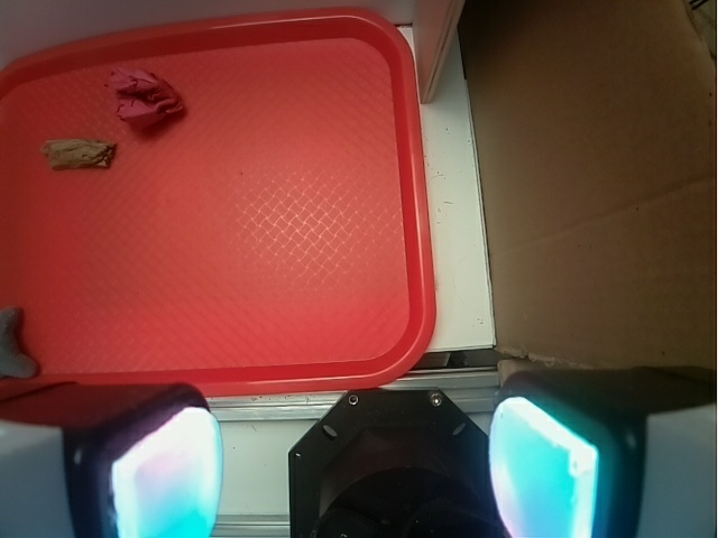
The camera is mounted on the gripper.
What's the camera depth reading for the wood chip at (77, 152)? Answer: The wood chip at (77, 152) sits about 331 millimeters away.
Quick one: depth of the point at (47, 328)? Answer: Close to 327 millimeters.
The point at (203, 157) is how far from the camera? Answer: Somewhere near 336 millimeters.
From this vantage point, how far off is the point at (482, 179)? Answer: 323 millimeters from the camera.
